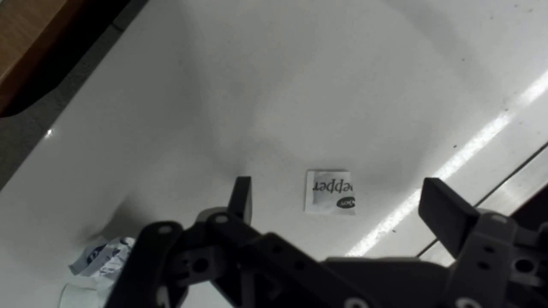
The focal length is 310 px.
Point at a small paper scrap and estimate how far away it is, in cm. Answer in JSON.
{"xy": [330, 199], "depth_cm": 17.6}
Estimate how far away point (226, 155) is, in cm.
17.2
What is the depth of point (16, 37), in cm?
26.1
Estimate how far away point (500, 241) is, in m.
0.095
